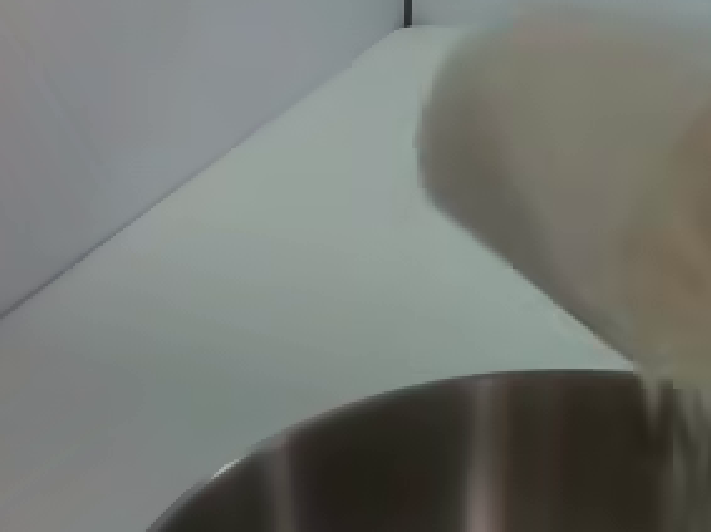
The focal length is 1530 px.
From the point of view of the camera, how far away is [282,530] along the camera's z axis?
0.36 metres

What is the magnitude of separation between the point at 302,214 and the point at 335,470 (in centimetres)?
29.7

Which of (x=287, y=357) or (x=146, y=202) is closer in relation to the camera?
(x=287, y=357)

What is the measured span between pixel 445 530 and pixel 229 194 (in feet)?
1.03

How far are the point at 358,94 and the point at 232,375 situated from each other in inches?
10.45

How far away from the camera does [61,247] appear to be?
0.60 m

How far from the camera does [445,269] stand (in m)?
0.61

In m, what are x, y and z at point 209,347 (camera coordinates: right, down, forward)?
(-0.053, 0.030, 0.563)

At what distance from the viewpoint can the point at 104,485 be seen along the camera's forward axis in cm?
48.9

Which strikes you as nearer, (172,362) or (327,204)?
(172,362)

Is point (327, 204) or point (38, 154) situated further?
point (327, 204)

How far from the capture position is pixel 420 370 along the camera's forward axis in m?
0.55

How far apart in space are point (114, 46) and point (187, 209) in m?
0.09

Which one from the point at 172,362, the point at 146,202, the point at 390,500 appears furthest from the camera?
the point at 146,202

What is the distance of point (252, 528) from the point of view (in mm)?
350

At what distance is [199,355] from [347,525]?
0.20m

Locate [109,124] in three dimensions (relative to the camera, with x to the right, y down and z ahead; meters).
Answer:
(-0.097, -0.056, 0.615)

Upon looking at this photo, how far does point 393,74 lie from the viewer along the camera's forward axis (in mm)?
801

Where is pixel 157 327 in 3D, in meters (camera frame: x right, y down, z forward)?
(-0.074, 0.023, 0.575)

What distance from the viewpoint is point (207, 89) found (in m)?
0.68

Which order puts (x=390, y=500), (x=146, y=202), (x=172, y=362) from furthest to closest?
(x=146, y=202)
(x=172, y=362)
(x=390, y=500)

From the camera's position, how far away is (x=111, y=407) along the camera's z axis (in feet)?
1.73
